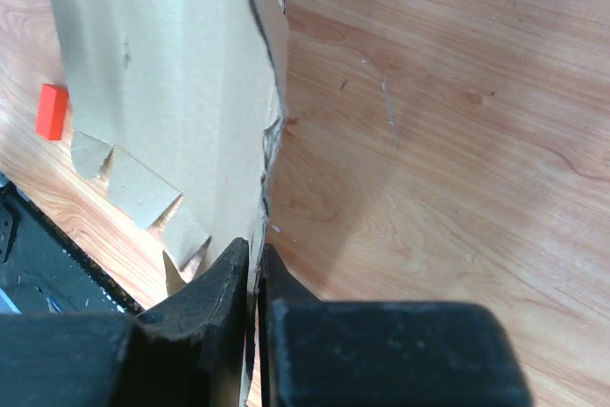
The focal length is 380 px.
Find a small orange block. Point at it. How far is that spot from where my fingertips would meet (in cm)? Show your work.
Where the fingertips would meet: pixel (252, 247), depth: about 14.9 cm
Small orange block: pixel (53, 96), depth: about 35.5 cm
Forward = object depth - fingertip depth = 35.5 - 14.9 = 20.6 cm
Right of the fingertips: about -19.8 cm
Down from the fingertips: about -11.8 cm
Distance = sqrt(forward^2 + right^2 + down^2) = sqrt(20.6^2 + (-19.8)^2 + (-11.8)^2) = 30.9 cm
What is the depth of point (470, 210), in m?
0.200
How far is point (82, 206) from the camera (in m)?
0.369
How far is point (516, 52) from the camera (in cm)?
18.3
